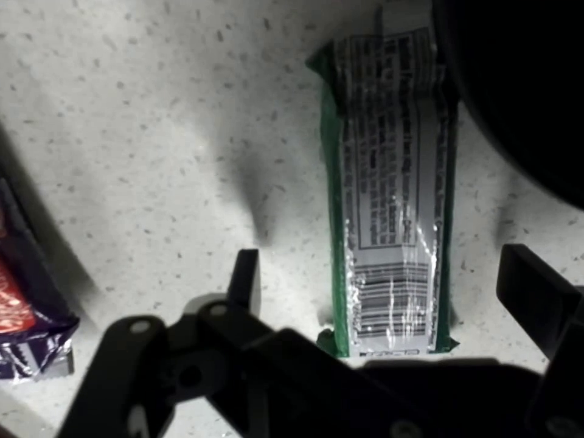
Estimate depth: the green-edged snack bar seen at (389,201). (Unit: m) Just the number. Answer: 0.141
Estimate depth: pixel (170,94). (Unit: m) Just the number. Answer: 0.151
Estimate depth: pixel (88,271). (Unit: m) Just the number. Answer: 0.184
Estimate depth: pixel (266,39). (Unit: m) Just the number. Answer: 0.143
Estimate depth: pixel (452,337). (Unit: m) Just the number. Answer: 0.191
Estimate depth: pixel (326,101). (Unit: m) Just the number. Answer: 0.137
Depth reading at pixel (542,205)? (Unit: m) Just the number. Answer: 0.164
